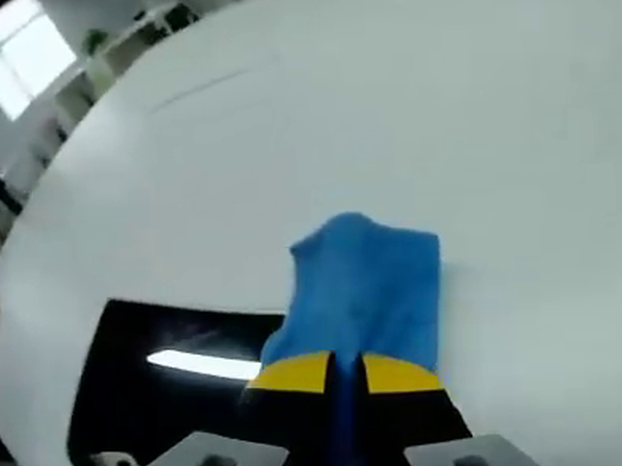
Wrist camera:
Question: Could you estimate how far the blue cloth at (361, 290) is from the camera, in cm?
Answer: Around 11.7 cm.

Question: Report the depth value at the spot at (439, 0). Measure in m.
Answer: 0.373 m from the camera.

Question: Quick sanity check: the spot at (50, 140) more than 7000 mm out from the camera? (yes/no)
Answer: no

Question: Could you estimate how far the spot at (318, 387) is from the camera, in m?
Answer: 0.089 m, roughly.

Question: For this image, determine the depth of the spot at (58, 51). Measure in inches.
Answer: 131.1 in.

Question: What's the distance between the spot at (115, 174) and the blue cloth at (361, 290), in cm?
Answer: About 44.1 cm, straight-line.

